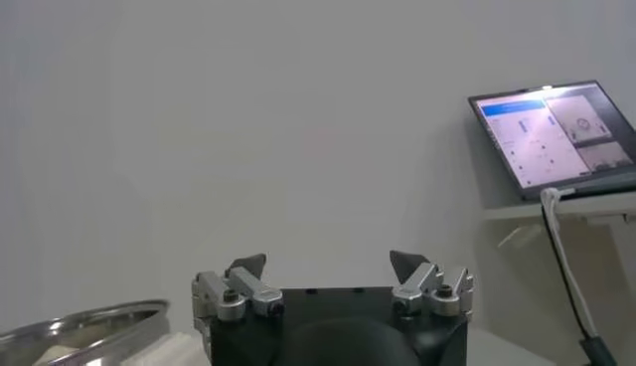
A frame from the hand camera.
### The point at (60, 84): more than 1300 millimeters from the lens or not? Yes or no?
No.

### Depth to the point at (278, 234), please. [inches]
24.3

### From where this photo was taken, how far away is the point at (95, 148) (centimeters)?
59.1

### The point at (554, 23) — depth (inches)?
30.5

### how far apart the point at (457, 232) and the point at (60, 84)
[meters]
0.806

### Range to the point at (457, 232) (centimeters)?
66.9

